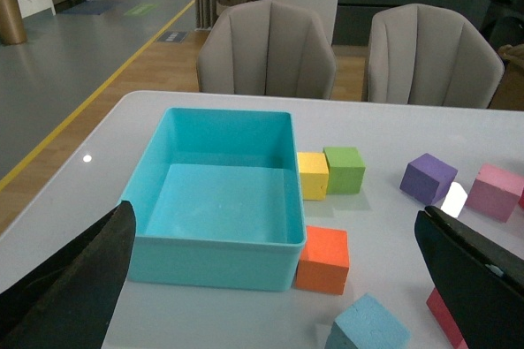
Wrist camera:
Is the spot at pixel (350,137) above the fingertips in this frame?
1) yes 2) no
1)
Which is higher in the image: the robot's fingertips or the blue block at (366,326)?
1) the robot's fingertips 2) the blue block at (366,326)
1)
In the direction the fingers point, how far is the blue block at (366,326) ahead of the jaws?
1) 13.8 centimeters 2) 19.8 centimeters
1)
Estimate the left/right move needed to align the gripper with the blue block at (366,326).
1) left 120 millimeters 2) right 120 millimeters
2)
